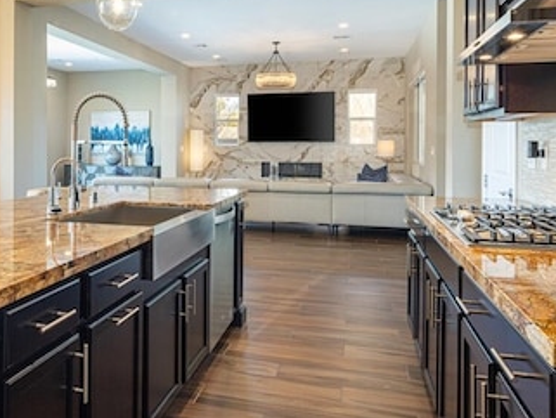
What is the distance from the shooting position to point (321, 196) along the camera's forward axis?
28.5 ft

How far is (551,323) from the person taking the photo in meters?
1.13

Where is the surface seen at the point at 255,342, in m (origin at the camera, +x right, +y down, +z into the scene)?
(-0.15, 0.85, 3.80)

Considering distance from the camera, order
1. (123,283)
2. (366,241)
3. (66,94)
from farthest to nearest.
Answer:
(66,94), (366,241), (123,283)

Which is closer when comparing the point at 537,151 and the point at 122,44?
the point at 537,151

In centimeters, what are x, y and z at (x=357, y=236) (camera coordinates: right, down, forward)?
(109, 40, 880)

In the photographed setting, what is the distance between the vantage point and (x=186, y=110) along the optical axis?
13.2 metres

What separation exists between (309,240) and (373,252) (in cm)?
117

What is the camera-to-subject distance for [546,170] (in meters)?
3.27

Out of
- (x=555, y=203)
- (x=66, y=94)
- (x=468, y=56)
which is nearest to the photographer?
(x=468, y=56)

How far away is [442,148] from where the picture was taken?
26.5 feet

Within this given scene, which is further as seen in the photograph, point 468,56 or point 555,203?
point 555,203

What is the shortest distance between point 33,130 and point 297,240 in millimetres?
3752

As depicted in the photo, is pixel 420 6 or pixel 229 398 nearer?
pixel 229 398

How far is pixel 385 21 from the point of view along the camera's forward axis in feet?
30.4

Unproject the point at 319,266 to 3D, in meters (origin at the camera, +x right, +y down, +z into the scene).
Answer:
(0.41, 0.60, 6.42)

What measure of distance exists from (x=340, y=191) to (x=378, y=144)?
4232 millimetres

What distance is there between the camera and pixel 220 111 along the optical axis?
13.4m

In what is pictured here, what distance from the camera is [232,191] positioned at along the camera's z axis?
3.95 meters

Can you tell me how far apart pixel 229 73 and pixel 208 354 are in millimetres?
10642

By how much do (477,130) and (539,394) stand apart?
4611 millimetres

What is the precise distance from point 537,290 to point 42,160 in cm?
662

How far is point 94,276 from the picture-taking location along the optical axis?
5.63ft
